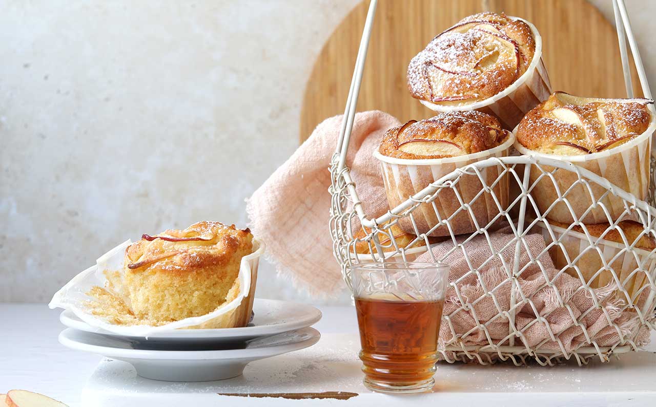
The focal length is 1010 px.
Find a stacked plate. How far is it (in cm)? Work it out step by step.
Pixel: (201, 343)
Endpoints: (65, 345), (319, 336)
Size in pixels = √((319 − 65)² + (345 − 336)²) = 254 px
True size ≈ 16.0 cm
Depth = focal length × true size / size in pixels = 1010 × 16.0 / 254 = 63.6 cm
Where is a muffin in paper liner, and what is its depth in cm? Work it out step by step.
Pixel: (207, 321)
Endpoints: (49, 301), (254, 296)
Size in pixels = √((254 − 49)² + (301 − 296)²) = 205 px
True size ≈ 13.1 cm
Depth = focal length × true size / size in pixels = 1010 × 13.1 / 205 = 64.5 cm
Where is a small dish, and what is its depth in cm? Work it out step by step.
Pixel: (224, 336)
Endpoints: (67, 325), (321, 316)
Size in pixels = √((321 − 67)² + (325 − 316)²) = 254 px
True size ≈ 16.0 cm
Depth = focal length × true size / size in pixels = 1010 × 16.0 / 254 = 63.6 cm
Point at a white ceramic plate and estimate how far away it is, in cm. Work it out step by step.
Pixel: (189, 358)
Endpoints: (61, 343), (316, 341)
Size in pixels = √((316 − 61)² + (343 − 341)²) = 255 px
True size ≈ 16.0 cm
Depth = focal length × true size / size in pixels = 1010 × 16.0 / 255 = 63.4 cm
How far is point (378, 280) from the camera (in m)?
0.600
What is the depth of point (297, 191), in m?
0.888
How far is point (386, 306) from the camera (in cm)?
59.5
